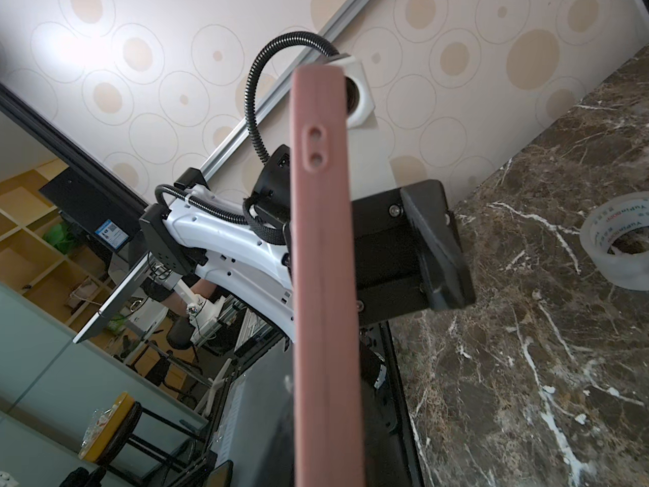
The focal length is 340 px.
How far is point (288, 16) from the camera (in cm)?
65.2
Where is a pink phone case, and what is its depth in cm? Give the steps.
Location: (328, 431)
Edge pixels: (293, 289), (355, 288)
Size in pixels = √((355 − 293)² + (289 − 288)²) = 62 px
Physical size ≈ 1.2 cm
Depth = focal length × physical size / size in pixels = 340 × 1.2 / 62 = 6.6 cm
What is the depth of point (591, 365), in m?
0.360
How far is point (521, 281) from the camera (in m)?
0.490
